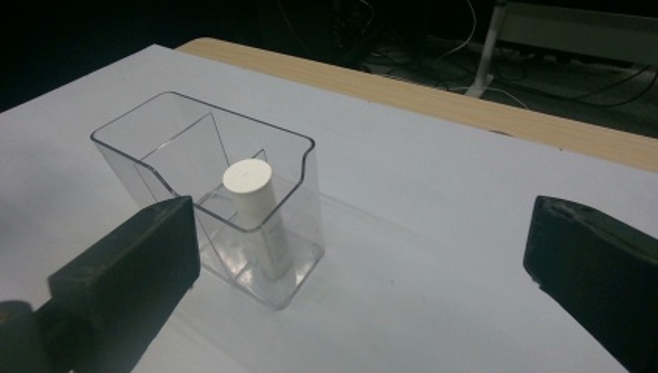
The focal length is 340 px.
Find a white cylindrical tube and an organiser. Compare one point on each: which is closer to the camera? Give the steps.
White cylindrical tube: pixel (247, 174), depth ≈ 18.0 cm
Organiser: pixel (173, 143), depth ≈ 20.3 cm
Compare the depths: 18.0 < 20.3
Closer to the camera: white cylindrical tube
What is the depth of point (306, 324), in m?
0.213
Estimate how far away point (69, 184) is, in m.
0.325
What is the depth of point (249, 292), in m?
0.222
